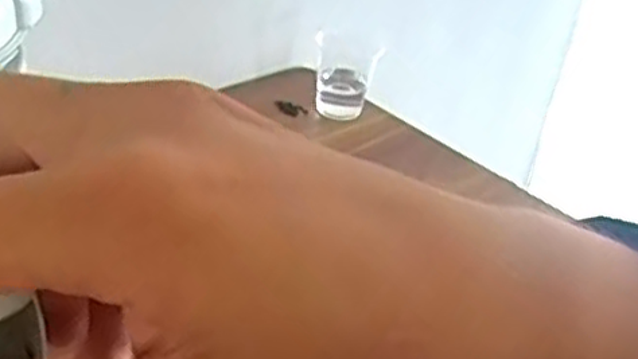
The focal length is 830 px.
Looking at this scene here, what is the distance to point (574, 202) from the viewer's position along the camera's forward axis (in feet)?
5.075

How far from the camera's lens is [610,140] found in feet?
4.624

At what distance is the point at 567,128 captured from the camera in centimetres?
158.1

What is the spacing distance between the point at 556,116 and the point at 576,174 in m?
0.133

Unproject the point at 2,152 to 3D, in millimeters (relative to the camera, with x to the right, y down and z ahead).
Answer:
(-61, -5, 159)

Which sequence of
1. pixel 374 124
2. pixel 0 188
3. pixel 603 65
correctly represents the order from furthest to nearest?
pixel 603 65
pixel 374 124
pixel 0 188

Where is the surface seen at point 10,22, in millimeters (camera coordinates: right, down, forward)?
(-169, -86, 454)

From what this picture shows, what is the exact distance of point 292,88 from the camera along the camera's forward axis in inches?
35.97

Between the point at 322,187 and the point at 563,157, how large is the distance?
5.032 ft

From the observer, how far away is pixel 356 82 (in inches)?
34.52

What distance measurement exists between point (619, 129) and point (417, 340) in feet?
4.334

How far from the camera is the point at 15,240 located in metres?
0.132

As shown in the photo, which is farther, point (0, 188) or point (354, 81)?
point (354, 81)

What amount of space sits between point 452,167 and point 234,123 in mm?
671

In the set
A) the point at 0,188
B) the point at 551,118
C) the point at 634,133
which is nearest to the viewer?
the point at 0,188

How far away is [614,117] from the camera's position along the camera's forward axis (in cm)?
140.3

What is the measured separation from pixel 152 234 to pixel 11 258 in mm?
23

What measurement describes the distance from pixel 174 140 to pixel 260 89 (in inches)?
29.63

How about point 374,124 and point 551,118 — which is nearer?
point 374,124

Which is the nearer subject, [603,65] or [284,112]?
[284,112]

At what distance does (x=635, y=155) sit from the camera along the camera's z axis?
125.2 centimetres

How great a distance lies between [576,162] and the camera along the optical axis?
5.097 ft

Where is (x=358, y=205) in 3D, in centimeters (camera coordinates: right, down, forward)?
(0.7, 0.5, 15.6)
